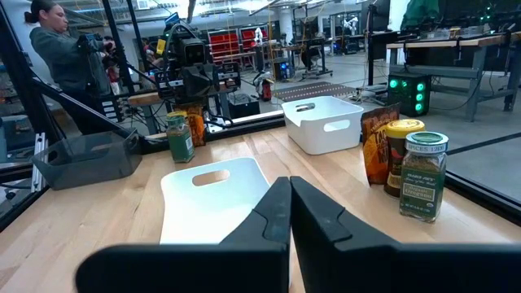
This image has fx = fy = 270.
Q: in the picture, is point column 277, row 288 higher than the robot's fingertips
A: No.
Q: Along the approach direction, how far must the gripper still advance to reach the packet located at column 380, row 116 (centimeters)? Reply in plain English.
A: The packet located at column 380, row 116 lies ahead of the gripper tips, along the gripper axis, by 29.8 centimeters.
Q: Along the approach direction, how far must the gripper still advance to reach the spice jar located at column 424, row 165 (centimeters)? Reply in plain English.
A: The spice jar located at column 424, row 165 lies ahead of the gripper tips, along the gripper axis, by 18.9 centimeters.
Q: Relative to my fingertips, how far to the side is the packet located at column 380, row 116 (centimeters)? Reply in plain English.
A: The arm's lateral step to align the jaws with the packet located at column 380, row 116 is 17.4 centimeters right.
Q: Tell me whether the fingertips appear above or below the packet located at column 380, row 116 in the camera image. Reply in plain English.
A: In the camera image, the fingertips are below the packet located at column 380, row 116.
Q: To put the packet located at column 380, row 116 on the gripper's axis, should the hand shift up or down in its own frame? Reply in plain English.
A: In the end effector's frame, pointing straight at the packet located at column 380, row 116 requires the gripper to move down.
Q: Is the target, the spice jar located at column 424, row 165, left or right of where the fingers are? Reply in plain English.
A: From the hand's current position, the spice jar located at column 424, row 165 is to the right.
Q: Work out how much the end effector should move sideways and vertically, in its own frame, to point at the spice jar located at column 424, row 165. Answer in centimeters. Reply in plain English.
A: The alignment correction needed for the spice jar located at column 424, row 165 in the end effector's frame is 18.6 centimeters right and 7.8 centimeters down.
